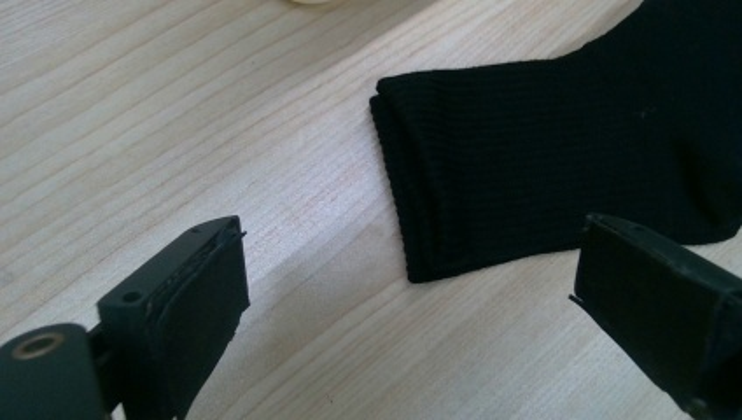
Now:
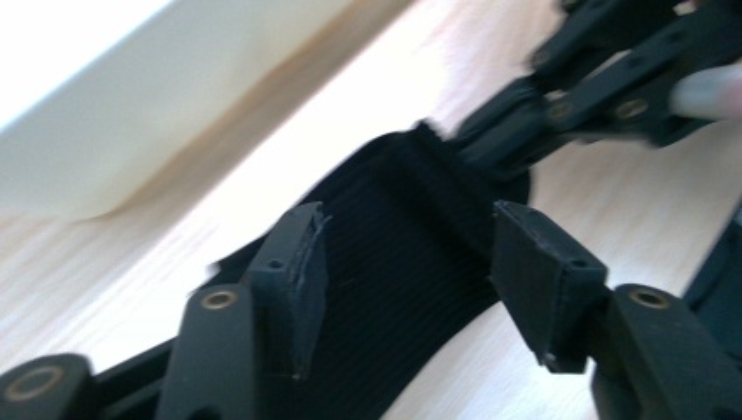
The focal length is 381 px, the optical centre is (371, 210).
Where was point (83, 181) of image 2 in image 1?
out of view
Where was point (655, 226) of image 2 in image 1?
out of view
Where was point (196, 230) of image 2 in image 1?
[407, 43]
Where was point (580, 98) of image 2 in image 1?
out of view
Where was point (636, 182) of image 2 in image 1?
out of view
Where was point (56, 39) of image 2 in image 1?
out of view
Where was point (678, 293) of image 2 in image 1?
out of view
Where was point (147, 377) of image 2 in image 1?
on the gripper
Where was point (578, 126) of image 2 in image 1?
out of view
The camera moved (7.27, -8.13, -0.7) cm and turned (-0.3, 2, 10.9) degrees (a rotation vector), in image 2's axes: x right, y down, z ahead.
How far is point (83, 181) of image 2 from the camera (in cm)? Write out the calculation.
Same point in image 1: out of view, so can't triangulate
Estimated depth ≈ 13.5 cm
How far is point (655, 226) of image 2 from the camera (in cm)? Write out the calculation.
Same point in image 1: out of view, so can't triangulate
Estimated depth ≈ 18.7 cm
